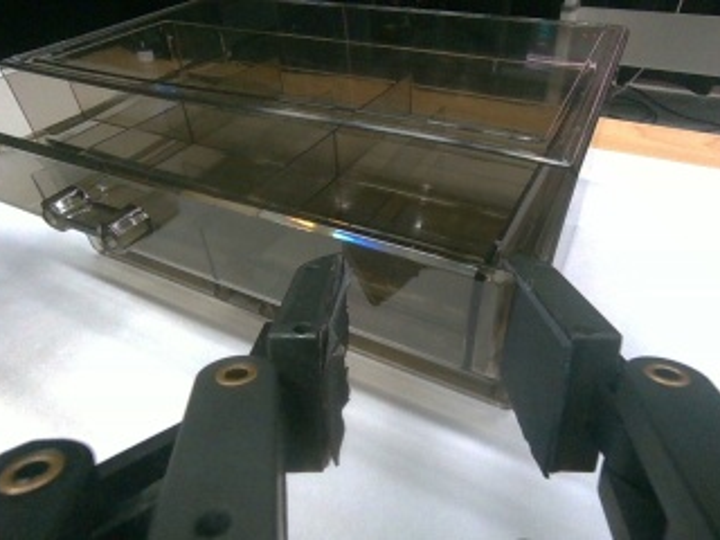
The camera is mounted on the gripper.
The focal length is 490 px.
**Can you tell how far pixel (329, 298) is from the camera? [metres] No need to be exact. Format: JSON**
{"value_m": 0.08}

**depth from camera for pixel (462, 419)
[metres] No need to be exact. Format: JSON**
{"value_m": 0.18}

**How far off is pixel (376, 493) from whoever took this picture? [metres] No need to be exact. Format: JSON**
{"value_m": 0.16}

**Pixel (469, 37) nearer to the lens than pixel (644, 97)? Format: JSON**
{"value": true}

